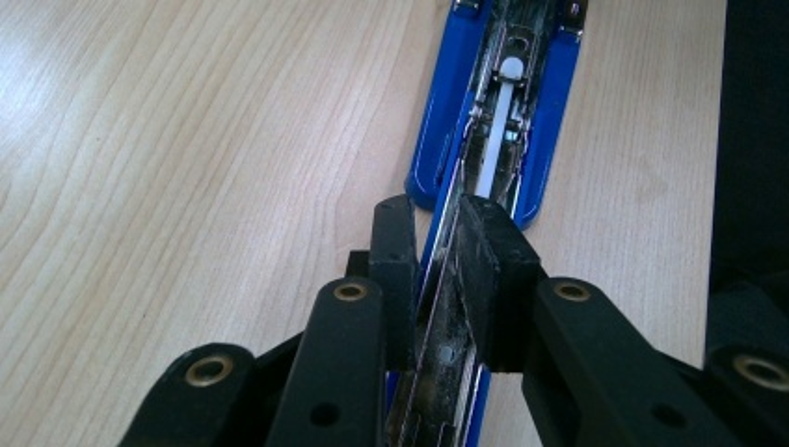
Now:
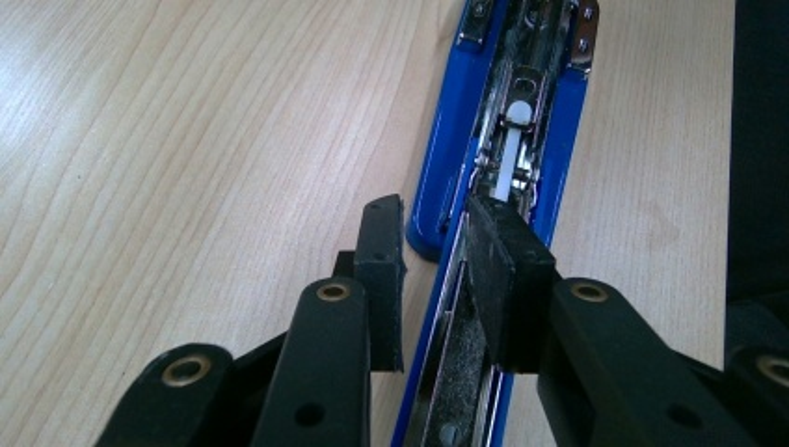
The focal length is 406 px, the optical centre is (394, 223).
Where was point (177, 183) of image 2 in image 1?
[190, 144]
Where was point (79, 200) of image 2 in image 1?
[98, 160]
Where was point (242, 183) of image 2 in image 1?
[251, 143]
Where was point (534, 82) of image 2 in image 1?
[527, 41]
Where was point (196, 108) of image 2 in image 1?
[206, 75]
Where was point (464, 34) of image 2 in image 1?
[460, 0]
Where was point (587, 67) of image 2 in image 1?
[579, 30]
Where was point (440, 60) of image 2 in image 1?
[438, 27]
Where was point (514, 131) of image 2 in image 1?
[507, 85]
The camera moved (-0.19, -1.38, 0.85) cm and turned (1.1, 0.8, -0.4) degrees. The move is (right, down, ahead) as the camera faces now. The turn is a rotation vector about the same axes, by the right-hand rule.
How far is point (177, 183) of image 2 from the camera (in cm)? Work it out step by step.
In image 1: (190, 144)
Lens distortion: small
Corrected for the turn = (190, 144) rotated by (-1.1, -0.8, 0.4) degrees = (184, 150)
Shift in y = 150 − 183 = -33 px
Pixels from centre = 150 − 223 = -73 px
Depth = (focal length × move down − pixels from centre × move ahead) / shift = (406 × (-1.38) − (-73) × 0.85) / (-33) = (-560.28 − (-62.05)) / (-33) = -498.23 / (-33) = 15.1 cm
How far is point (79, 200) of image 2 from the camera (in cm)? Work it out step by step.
In image 1: (98, 160)
Lens distortion: small
Corrected for the turn = (98, 160) rotated by (-1.1, -0.8, 0.4) degrees = (91, 165)
Shift in y = 165 − 200 = -35 px
Pixels from centre = 165 − 223 = -58 px
Depth = (focal length × move down − pixels from centre × move ahead) / shift = (406 × (-1.38) − (-58) × 0.85) / (-35) = (-560.28 − (-49.3)) / (-35) = -510.98 / (-35) = 14.6 cm
